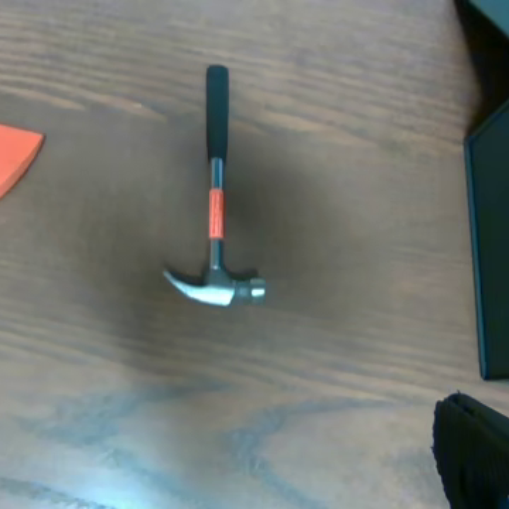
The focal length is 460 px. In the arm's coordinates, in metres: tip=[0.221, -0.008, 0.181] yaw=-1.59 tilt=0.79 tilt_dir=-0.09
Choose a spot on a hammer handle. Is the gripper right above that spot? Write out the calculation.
Hammer handle: pixel (217, 72)
Where the gripper would land: (188, 413)
Error right in the image: about 0.016 m
Error up in the image: about 0.244 m
Image right, in the arm's axes = (cos(yaw), sin(yaw)) = (cos(-1.59), sin(-1.59)) = (-0.019, -1.000)
Image up, in the arm's axes = (-sin(yaw), cos(yaw)) = (1.000, -0.019)
Move = error right * image right + error up * image up = 0.016 * (-0.019, -1.000) + 0.244 * (1.000, -0.019) = (0.244, -0.021) m
Goal = tip + move = (0.221, -0.008) + (0.244, -0.021) = (0.465, -0.029) m
Length of the move = sqrt(0.244^2 + (-0.021)^2) = 0.245 m
Lined up (within 0.02 m)? 0.245 >= 0.02, so no
